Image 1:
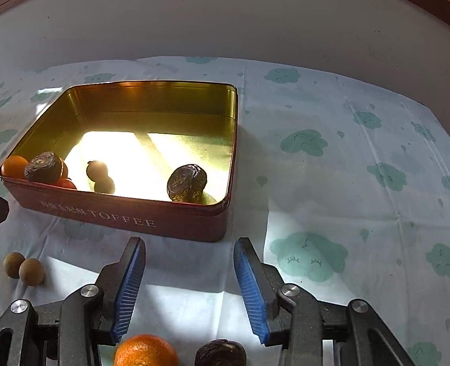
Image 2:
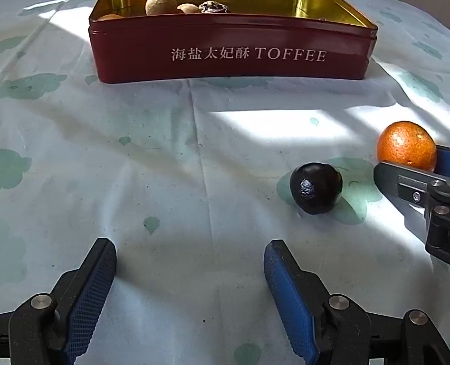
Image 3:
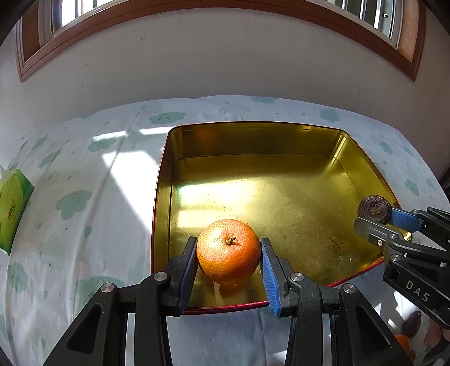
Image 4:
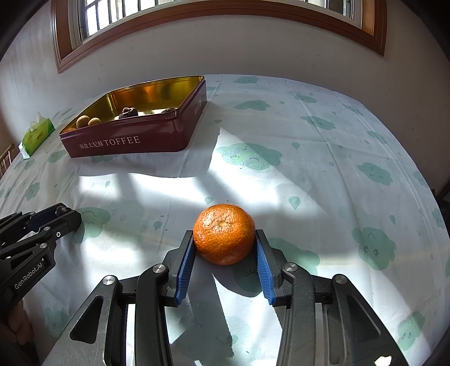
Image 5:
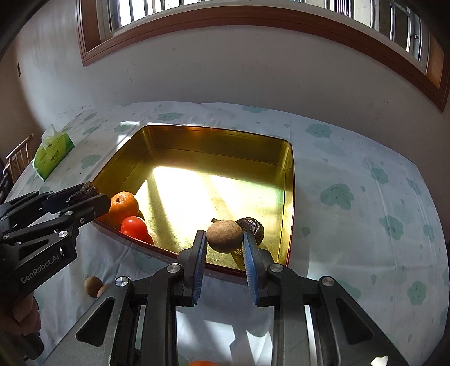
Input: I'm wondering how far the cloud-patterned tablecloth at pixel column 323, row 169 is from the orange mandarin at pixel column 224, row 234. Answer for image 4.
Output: 14.6 cm.
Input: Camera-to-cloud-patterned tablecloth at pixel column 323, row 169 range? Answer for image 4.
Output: 17.5 cm.
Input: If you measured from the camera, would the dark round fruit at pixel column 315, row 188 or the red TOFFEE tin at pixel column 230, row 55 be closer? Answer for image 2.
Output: The dark round fruit.
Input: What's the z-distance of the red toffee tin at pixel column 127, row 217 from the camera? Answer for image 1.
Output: 18.4 cm.
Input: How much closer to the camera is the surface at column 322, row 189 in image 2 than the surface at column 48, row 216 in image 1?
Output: 6.8 cm.
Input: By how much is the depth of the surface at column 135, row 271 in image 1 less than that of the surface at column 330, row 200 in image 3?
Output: 9.7 cm.
